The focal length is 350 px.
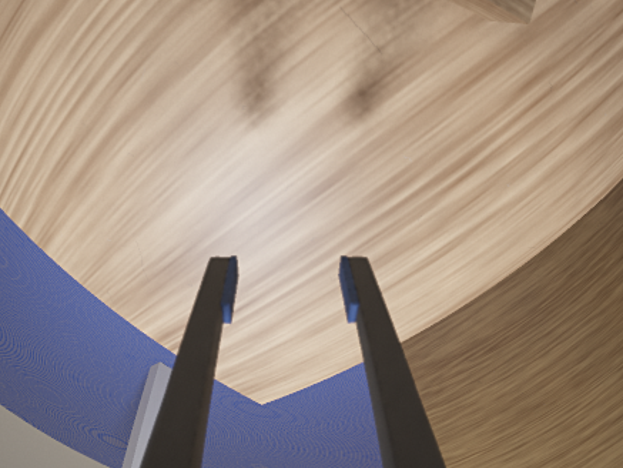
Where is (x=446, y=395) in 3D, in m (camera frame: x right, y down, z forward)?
(0.212, 0.255, 0.475)

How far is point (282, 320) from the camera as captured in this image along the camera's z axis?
18.3 cm

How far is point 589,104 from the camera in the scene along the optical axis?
0.125m

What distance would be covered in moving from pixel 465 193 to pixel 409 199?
28 mm

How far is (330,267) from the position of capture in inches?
6.45

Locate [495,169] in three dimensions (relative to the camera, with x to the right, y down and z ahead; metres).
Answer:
(0.085, -0.027, 0.141)

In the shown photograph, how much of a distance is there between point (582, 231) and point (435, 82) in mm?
552

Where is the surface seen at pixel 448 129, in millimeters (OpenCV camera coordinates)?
(57, -41, 129)

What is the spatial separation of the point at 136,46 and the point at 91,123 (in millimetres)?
38

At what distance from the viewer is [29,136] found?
4.49 inches

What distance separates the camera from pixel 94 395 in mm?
1981

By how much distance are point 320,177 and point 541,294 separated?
51.2 centimetres

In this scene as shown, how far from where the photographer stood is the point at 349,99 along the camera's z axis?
0.120 metres

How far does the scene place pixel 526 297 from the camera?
0.487 metres

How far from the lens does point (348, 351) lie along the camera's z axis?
20.3cm

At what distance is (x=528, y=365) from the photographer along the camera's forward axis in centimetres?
41.6
